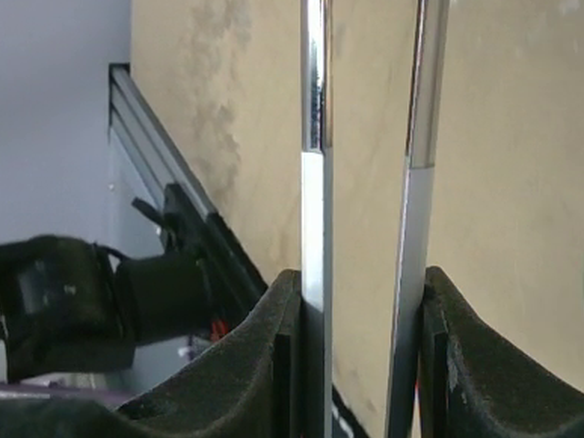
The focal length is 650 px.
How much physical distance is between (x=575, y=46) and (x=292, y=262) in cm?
23.3

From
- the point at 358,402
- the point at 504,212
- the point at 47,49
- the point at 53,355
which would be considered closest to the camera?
the point at 504,212

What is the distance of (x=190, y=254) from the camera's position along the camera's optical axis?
492 millimetres

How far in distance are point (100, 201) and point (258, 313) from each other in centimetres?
70.0

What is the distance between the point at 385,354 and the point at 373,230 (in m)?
0.062

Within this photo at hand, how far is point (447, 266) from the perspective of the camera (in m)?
0.264

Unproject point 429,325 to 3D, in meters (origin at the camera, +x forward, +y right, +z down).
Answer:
(0.106, 0.023, 0.018)

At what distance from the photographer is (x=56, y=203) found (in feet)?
2.478

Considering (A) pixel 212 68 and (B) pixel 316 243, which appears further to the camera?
(A) pixel 212 68

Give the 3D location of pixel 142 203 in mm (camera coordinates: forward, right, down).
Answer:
(551, -120, -13)

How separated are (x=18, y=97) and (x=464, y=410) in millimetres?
672

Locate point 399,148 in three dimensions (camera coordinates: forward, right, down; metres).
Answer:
(0.280, 0.047, -0.031)

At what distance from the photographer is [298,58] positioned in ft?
1.133

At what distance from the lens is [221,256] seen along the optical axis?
1.571ft

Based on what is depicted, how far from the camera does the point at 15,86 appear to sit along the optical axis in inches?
25.80

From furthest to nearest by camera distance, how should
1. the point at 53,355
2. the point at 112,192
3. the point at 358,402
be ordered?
the point at 112,192, the point at 53,355, the point at 358,402

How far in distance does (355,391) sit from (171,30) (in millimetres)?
321

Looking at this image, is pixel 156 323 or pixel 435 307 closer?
pixel 435 307

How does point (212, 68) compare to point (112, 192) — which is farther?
point (112, 192)

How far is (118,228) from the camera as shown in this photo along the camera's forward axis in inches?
29.92

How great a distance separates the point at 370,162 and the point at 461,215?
6.4 centimetres

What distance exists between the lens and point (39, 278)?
0.417 metres

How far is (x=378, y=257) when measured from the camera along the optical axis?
0.310 meters
